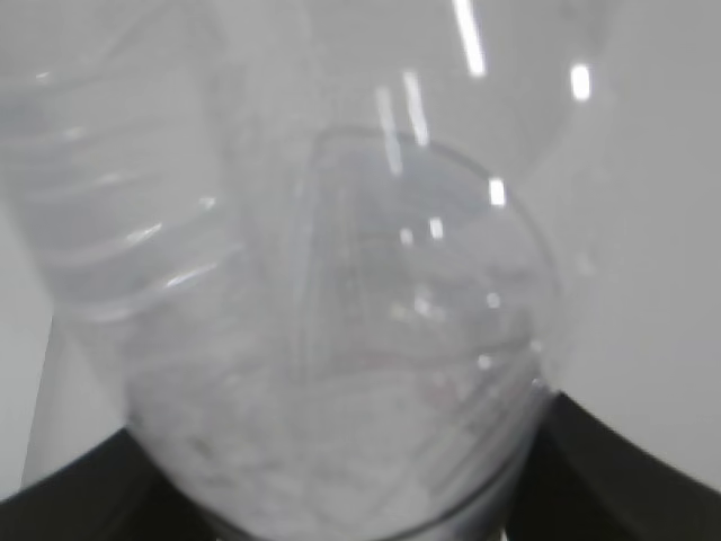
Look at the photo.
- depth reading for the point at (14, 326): 391 millimetres.
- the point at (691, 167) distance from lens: 318 millimetres.
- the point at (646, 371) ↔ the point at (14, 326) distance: 407 millimetres.
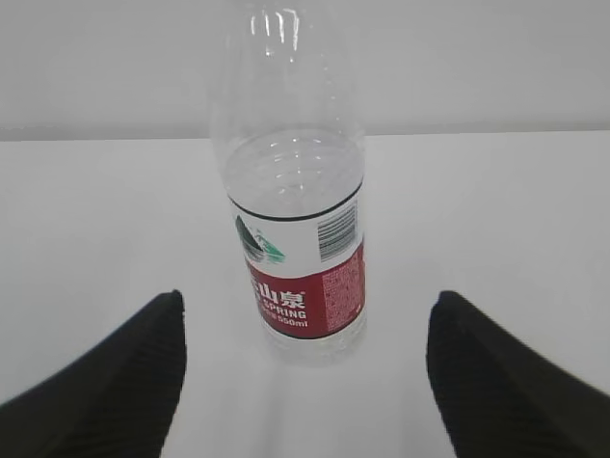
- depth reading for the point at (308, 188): 185 millimetres.
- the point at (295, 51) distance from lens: 407 millimetres.
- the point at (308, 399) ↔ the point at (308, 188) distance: 137 millimetres.
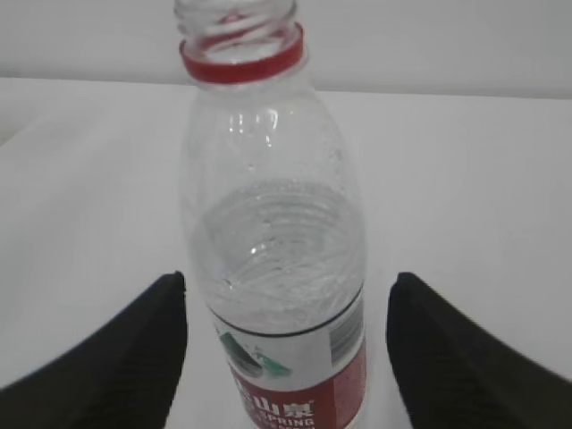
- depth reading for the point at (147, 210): 393 millimetres.
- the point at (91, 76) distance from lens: 634 millimetres.
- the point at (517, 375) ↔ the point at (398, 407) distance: 189 millimetres.
